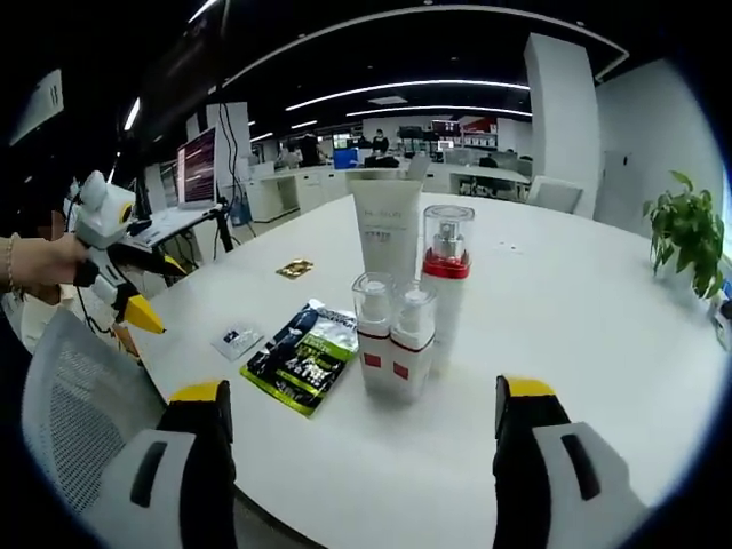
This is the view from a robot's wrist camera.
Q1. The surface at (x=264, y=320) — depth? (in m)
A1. I'd say 0.34 metres.

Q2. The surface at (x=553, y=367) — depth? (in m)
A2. I'd say 0.21 metres.

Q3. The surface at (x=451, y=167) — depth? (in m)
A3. I'd say 2.55 metres.

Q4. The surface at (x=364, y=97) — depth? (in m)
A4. I'd say 4.62 metres.

